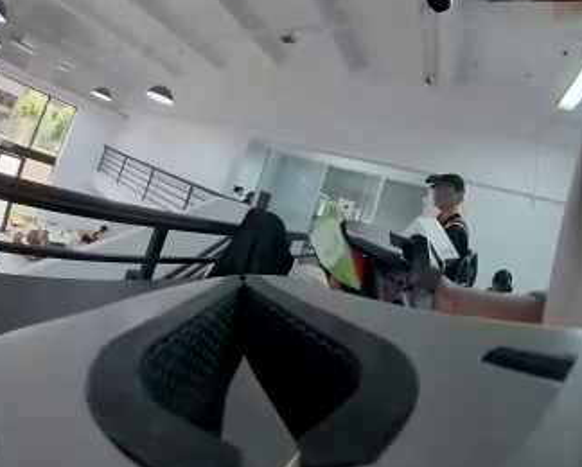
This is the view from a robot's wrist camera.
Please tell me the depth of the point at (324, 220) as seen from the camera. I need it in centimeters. 33.3 cm
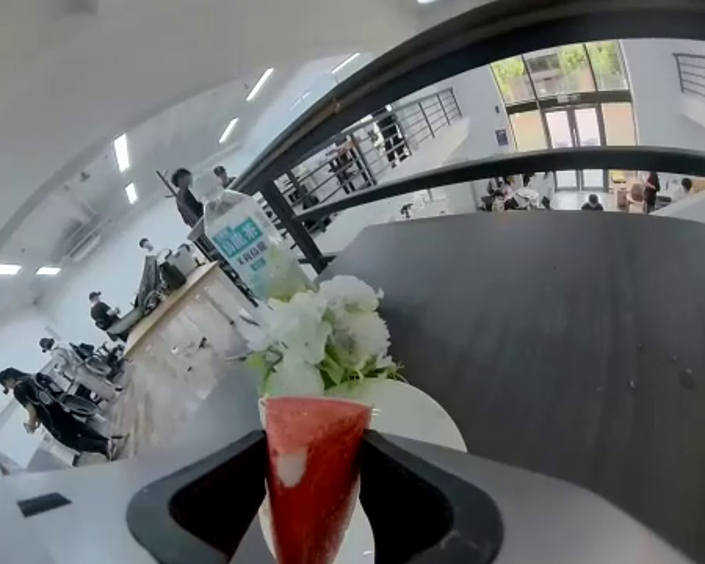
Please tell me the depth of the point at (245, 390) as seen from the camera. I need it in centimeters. 25.5 cm
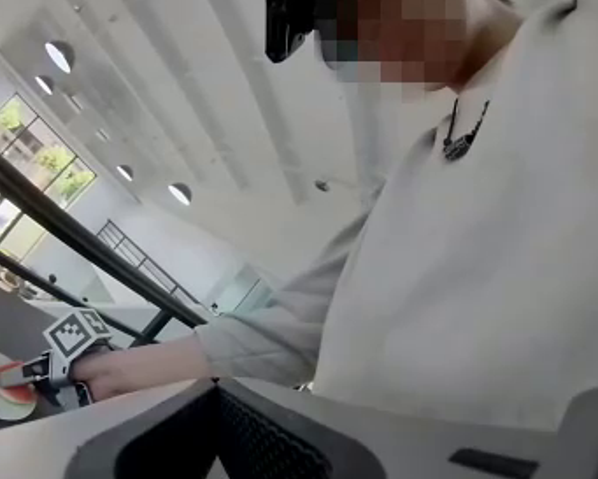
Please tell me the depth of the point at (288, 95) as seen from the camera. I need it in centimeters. 337.2 cm
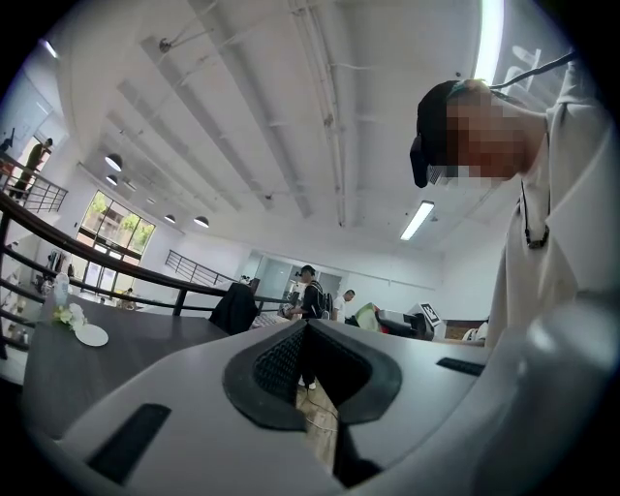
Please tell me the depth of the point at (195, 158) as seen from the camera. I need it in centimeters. 323.6 cm
